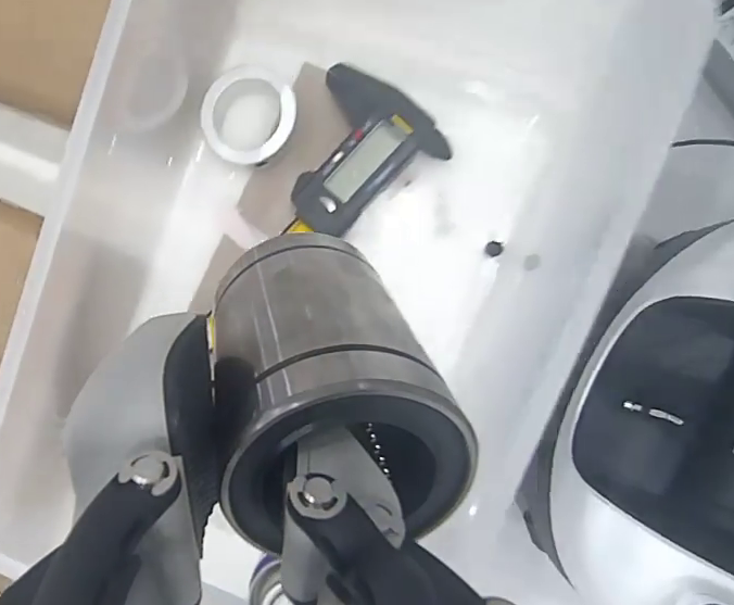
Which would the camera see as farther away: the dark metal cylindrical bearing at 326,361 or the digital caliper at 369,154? digital caliper
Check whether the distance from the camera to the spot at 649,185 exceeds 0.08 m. Yes
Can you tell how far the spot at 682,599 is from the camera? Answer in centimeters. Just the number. 65.4
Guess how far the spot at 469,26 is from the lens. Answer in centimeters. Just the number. 27.1
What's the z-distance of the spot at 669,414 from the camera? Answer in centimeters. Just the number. 77.8
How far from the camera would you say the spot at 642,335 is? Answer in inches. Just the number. 30.7
